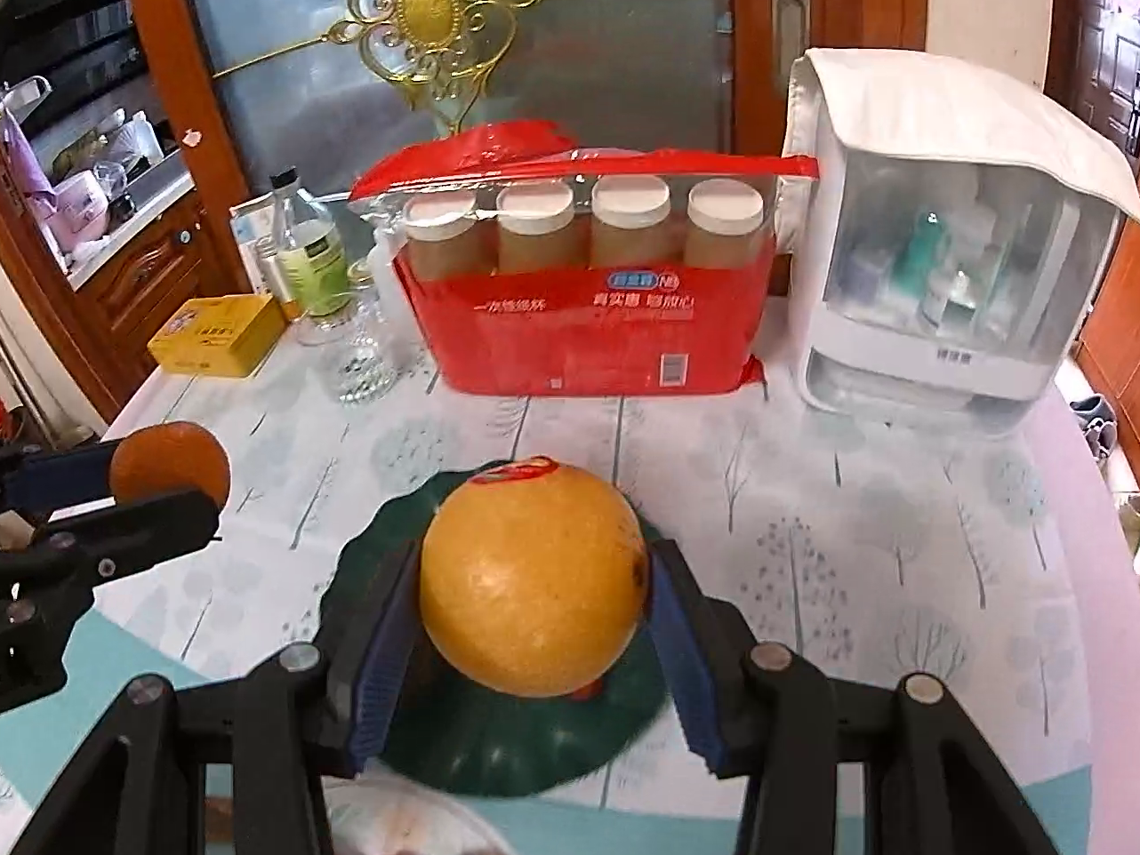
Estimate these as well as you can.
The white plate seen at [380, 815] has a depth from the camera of 10.2 in.
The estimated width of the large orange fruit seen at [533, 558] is 1.8 in.
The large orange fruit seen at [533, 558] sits 3.9 in from the camera.
